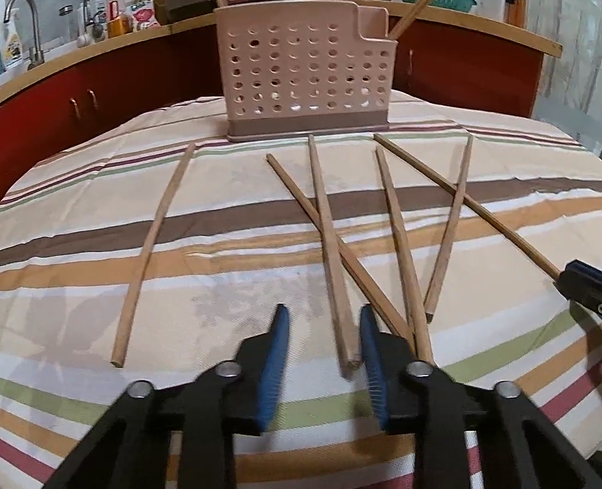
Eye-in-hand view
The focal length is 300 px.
From the surface at (290, 44), how far is the surface at (289, 89)? [centimeters] Answer in a sentence.
Answer: I get 5 centimeters.
The surface at (290, 44) or the surface at (434, 3), farther from camera? Answer in a sentence.
Answer: The surface at (434, 3) is the more distant one.
Estimate the distance from the camera to the surface at (289, 89). [centimeters] Tell me briefly.
Answer: 27 centimeters from the camera.
